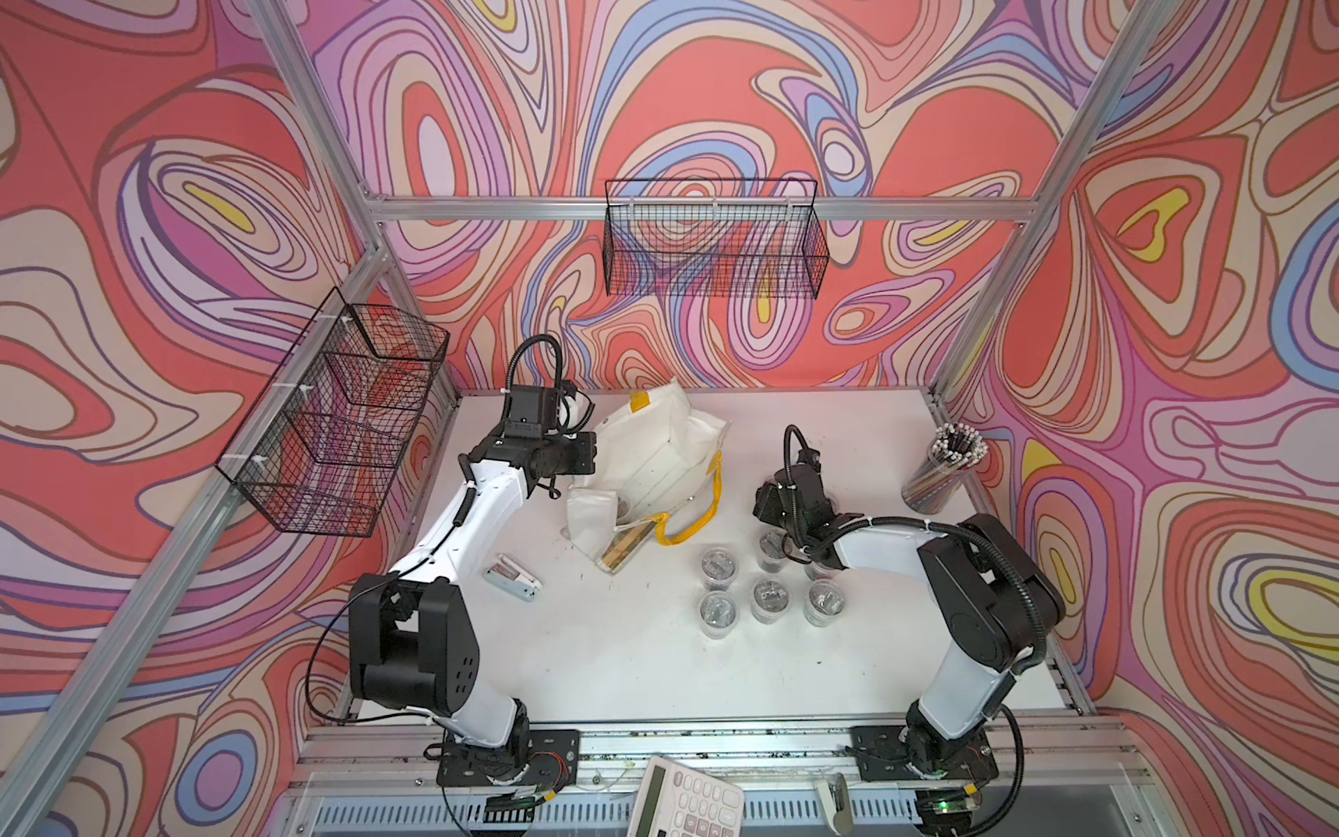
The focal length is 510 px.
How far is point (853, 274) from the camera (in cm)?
103.6
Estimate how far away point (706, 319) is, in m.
1.12
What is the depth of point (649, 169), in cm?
88.0
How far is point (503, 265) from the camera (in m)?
1.01
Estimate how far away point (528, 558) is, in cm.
94.8
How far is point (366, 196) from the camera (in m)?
0.87
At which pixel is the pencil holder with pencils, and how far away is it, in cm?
(934, 483), 95.3 cm
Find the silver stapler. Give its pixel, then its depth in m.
(508, 577), 0.905 m
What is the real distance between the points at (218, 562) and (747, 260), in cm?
95.7
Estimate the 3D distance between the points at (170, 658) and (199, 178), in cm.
55.3
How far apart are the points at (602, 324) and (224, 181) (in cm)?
63.1
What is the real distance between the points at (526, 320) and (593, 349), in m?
0.16
